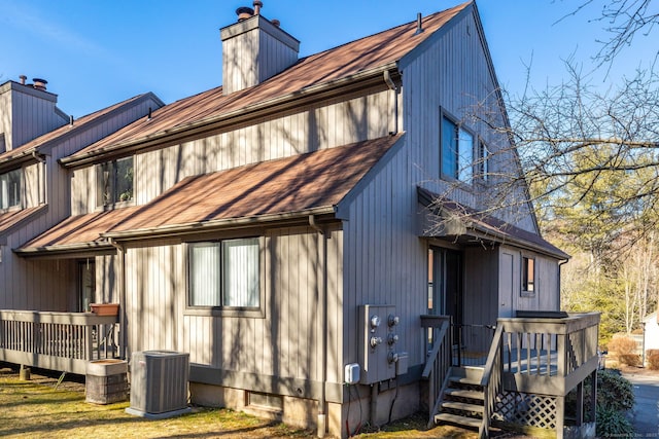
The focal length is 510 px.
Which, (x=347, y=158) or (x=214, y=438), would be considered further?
(x=347, y=158)

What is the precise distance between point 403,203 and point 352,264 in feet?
5.91

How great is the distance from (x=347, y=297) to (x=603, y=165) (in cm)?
365

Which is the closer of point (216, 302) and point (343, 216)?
point (343, 216)

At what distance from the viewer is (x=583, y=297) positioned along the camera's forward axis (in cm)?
2780

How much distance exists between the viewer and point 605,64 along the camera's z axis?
202 inches

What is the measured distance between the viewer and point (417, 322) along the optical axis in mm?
8867

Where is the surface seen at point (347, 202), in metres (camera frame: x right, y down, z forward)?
(0.25, -0.24, 7.09)

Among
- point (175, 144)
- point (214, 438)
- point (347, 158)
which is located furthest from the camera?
point (175, 144)

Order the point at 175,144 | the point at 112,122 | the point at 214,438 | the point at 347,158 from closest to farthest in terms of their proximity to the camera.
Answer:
the point at 214,438 → the point at 347,158 → the point at 175,144 → the point at 112,122

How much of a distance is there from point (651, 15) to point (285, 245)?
5.33 metres

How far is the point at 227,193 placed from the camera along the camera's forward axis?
30.4 ft

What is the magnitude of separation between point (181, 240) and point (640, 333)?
2484cm

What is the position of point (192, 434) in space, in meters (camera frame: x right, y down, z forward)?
(-1.94, 3.03, 7.17)

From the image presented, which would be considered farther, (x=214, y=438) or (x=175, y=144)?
(x=175, y=144)

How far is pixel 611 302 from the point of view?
27.4 m

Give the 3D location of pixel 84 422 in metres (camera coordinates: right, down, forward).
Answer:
(-3.73, 3.10, 7.77)

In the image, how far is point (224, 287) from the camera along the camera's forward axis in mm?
8609

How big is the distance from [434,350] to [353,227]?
2.52m

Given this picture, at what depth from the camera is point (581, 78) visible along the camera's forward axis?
609 centimetres

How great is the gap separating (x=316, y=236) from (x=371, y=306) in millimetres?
1285

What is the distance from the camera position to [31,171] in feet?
48.3

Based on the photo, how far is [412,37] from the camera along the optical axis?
10352mm
